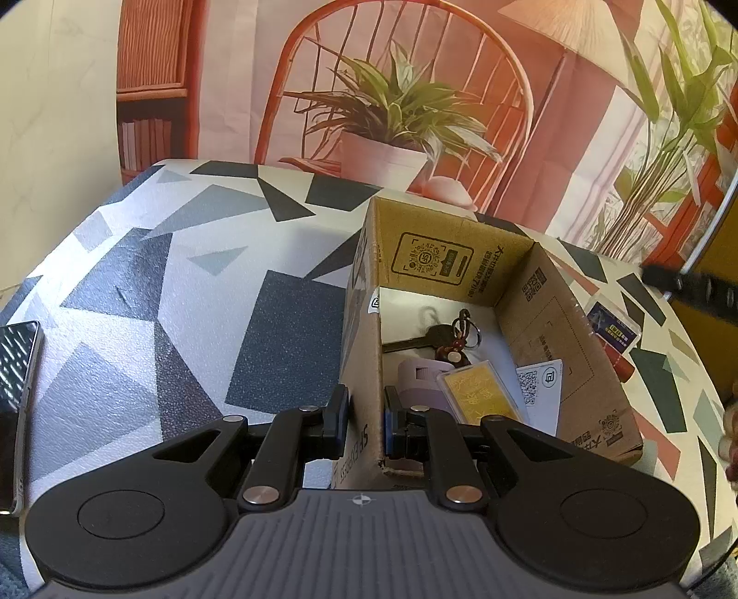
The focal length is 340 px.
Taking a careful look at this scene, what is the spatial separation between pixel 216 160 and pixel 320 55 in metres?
0.245

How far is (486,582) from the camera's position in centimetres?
3.6

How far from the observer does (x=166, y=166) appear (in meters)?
0.455

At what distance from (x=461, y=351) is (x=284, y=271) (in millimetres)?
178

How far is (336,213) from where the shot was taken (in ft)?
1.402

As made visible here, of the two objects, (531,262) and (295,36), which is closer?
(531,262)

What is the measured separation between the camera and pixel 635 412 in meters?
0.276

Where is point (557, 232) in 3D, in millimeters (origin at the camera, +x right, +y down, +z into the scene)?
(363, -145, 560)

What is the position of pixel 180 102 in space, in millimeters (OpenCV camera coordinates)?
(-299, -340, 432)

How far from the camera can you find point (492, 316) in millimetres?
304

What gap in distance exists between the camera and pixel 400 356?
26.2 cm

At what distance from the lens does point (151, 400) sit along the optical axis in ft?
0.642

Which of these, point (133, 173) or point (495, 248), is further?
point (133, 173)

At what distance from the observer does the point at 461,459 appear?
70 millimetres

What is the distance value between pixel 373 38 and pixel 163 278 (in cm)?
41.1

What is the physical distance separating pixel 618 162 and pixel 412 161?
1.232ft

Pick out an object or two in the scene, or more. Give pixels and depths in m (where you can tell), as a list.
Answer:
- printed backdrop [397,115]: 0.452 m
- dark phone-like slab [16,369]
- cardboard box [572,369]: 0.191 m
- QR code [542,390]: 0.215 m
- clear case [480,394]
- desk [185,295]: 0.271 m

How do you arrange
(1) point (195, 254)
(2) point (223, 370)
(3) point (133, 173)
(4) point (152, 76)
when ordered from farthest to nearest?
1. (3) point (133, 173)
2. (4) point (152, 76)
3. (1) point (195, 254)
4. (2) point (223, 370)
